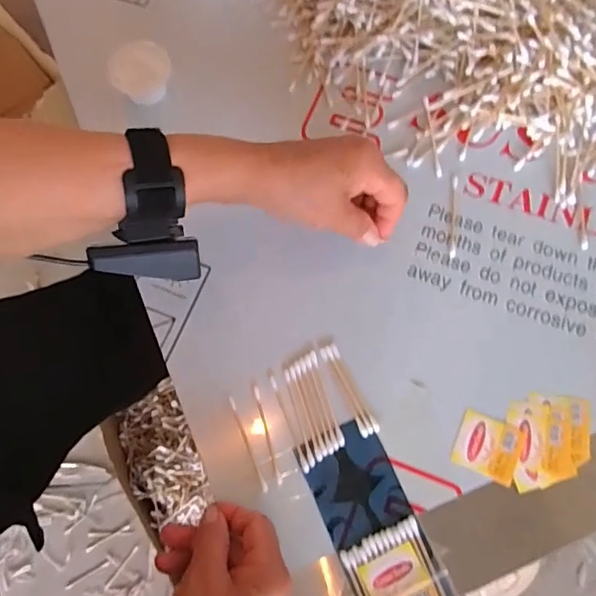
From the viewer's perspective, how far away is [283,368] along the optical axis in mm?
390

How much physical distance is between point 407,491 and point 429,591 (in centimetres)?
6.3

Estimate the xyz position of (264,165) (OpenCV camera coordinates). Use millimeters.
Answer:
(-21, -81, 324)

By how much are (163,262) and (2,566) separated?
67.0 cm

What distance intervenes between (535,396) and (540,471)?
5.3 centimetres

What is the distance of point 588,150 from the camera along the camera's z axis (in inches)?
17.46

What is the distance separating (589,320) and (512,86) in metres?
0.199

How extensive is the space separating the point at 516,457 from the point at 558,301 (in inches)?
4.96

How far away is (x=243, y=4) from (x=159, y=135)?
0.872 feet

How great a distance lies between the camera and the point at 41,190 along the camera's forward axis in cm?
28.1

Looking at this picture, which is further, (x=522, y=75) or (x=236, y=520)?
(x=522, y=75)

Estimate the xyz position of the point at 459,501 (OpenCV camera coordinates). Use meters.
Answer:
(0.113, 0.142, 0.363)

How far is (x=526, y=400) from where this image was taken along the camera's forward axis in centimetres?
38.3

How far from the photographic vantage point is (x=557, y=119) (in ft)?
1.407

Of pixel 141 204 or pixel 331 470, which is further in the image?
pixel 331 470

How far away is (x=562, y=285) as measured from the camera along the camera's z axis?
41.2 cm

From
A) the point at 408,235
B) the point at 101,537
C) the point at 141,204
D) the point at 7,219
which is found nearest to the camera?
the point at 7,219

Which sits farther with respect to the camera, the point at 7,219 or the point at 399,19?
the point at 399,19

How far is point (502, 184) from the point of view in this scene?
17.36 inches

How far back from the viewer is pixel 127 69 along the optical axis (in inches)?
17.40

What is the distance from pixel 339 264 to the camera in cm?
42.6

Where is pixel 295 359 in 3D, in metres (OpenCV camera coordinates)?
(-0.002, 0.047, 0.393)

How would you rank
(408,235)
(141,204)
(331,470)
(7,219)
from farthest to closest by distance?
(408,235) → (331,470) → (141,204) → (7,219)
